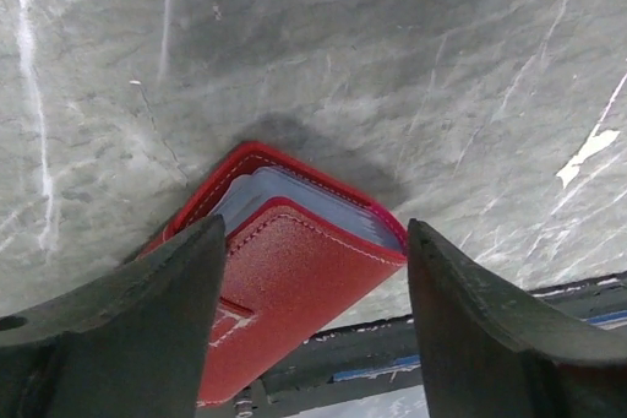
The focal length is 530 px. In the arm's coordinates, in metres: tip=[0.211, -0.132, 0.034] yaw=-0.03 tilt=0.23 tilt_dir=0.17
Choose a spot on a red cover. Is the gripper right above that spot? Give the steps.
Red cover: pixel (303, 270)
Where the gripper would land: (313, 228)
Gap right in the picture ≈ -0.004 m
Gap up in the picture ≈ -0.017 m
Picture right, in the arm's axes = (cos(yaw), sin(yaw)) = (cos(-0.03), sin(-0.03)) = (1.000, -0.030)
Picture up, in the arm's axes = (-sin(yaw), cos(yaw)) = (0.030, 1.000)
Move = gap right × picture right + gap up × picture up = -0.004 × (1.000, -0.030) + (-0.017) × (0.030, 1.000) = (-0.005, -0.017) m
Target = tip + move = (0.211, -0.132) + (-0.005, -0.017) = (0.206, -0.149) m
Distance to move = √((-0.005)² + (-0.017)²) = 0.018 m
Lined up (within 0.02 m)? 0.018 < 0.02, so yes
